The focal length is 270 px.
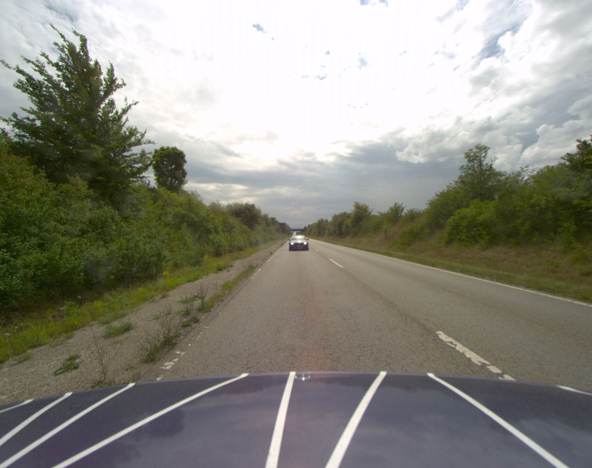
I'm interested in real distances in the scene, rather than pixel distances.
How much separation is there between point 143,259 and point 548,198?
18.3 metres

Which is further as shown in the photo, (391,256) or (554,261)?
(391,256)

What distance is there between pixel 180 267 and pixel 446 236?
1707 centimetres

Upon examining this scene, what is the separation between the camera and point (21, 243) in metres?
6.12

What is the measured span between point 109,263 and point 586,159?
1851 cm

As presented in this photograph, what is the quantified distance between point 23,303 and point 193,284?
5.43 metres

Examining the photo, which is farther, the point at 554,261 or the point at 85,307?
the point at 554,261

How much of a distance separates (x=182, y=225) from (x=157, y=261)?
19.9 feet

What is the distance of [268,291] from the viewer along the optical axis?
7.86 m

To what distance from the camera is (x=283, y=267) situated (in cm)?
1315

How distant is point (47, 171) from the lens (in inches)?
443

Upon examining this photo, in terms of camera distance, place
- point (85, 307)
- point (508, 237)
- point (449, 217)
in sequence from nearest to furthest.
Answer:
1. point (85, 307)
2. point (508, 237)
3. point (449, 217)

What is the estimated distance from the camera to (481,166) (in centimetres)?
1954

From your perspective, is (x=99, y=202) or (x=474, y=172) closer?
(x=99, y=202)

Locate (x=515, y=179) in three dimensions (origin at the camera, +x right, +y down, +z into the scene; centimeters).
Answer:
(1425, -350, 1768)

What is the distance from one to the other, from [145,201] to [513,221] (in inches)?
790

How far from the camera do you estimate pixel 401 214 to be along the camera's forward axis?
122ft

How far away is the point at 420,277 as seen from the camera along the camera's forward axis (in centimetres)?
948

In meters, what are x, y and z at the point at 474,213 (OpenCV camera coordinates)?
(11.06, -1.27, 16.77)

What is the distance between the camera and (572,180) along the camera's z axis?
40.3 ft

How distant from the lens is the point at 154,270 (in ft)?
32.5

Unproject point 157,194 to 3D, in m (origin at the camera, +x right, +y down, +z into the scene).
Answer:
(-9.72, -2.73, 18.76)

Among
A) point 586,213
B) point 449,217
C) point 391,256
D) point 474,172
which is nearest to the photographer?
point 586,213
